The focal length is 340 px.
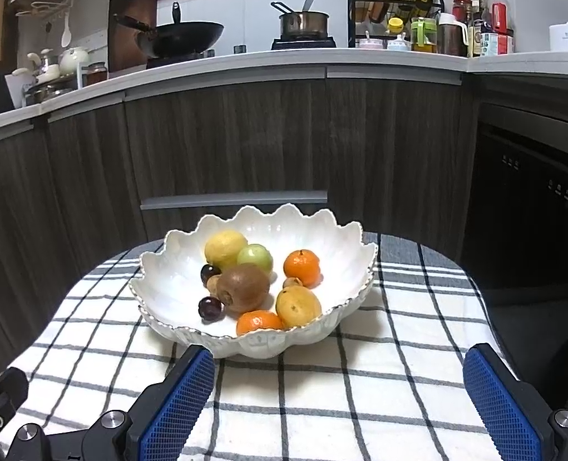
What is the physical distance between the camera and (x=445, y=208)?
0.906m

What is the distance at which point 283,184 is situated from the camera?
0.949 meters

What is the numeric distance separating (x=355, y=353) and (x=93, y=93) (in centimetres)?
101.7

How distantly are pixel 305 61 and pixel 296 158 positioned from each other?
0.860 feet

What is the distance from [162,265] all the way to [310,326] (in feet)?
0.771

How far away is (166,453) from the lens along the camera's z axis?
0.229 ft

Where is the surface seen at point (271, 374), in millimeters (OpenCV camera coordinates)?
(-15, 136, 307)

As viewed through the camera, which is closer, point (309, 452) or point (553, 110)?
point (309, 452)

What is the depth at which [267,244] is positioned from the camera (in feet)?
1.644

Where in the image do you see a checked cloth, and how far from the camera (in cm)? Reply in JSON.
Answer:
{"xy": [322, 425], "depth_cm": 24.6}

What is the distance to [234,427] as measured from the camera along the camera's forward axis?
251 millimetres

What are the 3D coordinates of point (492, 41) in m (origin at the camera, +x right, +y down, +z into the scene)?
(0.538, -0.534, 0.701)

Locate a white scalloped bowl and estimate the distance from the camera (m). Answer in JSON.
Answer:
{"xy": [167, 281], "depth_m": 0.419}

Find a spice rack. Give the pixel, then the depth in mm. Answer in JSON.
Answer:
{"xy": [395, 8], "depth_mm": 1027}

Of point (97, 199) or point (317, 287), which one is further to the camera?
point (97, 199)

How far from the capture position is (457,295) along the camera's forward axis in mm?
383

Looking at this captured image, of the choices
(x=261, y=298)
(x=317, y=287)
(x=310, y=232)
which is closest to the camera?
(x=261, y=298)

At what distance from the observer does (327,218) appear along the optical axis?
47.3 centimetres

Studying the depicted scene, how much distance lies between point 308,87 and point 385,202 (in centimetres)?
38.1

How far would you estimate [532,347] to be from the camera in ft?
1.665
